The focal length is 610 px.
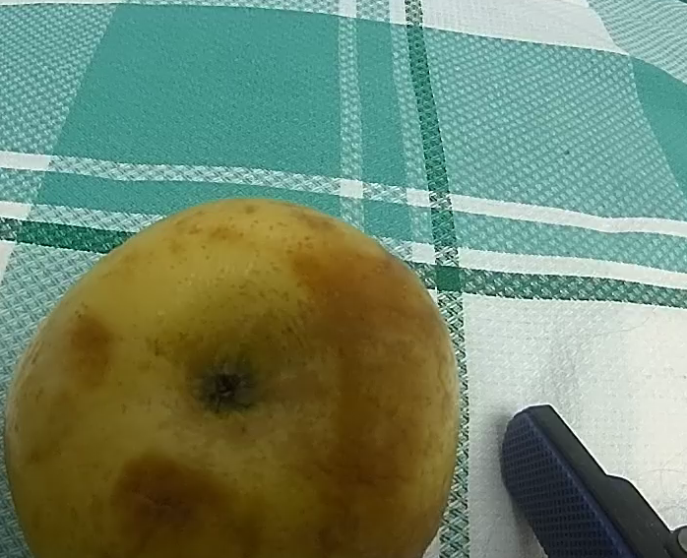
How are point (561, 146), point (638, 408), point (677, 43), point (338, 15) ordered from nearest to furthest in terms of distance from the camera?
1. point (638, 408)
2. point (561, 146)
3. point (338, 15)
4. point (677, 43)

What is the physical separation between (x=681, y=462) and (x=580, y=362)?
35 millimetres

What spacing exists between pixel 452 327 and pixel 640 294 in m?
0.053

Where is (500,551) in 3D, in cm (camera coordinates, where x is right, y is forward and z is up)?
(3.1, 10.3, -5.1)

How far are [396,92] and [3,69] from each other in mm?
119

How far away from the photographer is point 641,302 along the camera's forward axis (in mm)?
138

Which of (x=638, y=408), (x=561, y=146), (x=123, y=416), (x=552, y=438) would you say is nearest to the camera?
(x=123, y=416)

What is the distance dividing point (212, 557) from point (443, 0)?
0.648ft

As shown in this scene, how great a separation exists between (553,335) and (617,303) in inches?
0.85

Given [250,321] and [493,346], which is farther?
[493,346]

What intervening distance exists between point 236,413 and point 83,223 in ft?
0.283

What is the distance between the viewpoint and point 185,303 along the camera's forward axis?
68 mm

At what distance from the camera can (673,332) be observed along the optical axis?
13.5 centimetres

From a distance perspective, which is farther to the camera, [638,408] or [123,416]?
[638,408]

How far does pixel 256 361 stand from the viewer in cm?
6.6

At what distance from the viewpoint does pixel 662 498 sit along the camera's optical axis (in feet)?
0.369

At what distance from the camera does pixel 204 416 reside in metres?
0.062

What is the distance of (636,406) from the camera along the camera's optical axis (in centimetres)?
12.3

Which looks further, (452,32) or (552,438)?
(452,32)

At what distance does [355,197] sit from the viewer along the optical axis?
0.144 m

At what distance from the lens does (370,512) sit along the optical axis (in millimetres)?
63

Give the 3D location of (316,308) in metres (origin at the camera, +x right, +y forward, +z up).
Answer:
(-0.003, 0.070, -0.003)

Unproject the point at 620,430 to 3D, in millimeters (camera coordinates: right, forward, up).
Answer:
(61, 120, -33)
